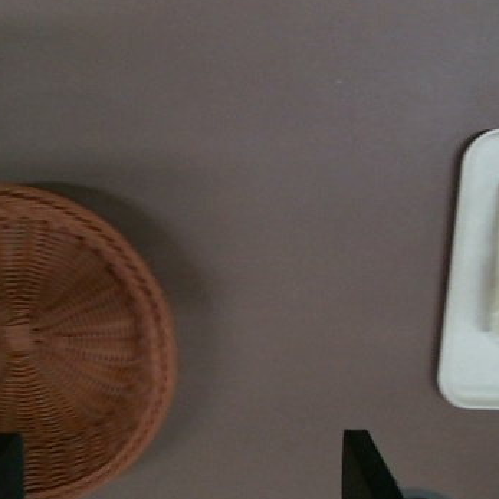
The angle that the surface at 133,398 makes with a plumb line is 39 degrees.
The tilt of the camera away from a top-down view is 13 degrees.
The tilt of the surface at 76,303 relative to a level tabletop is 1 degree.
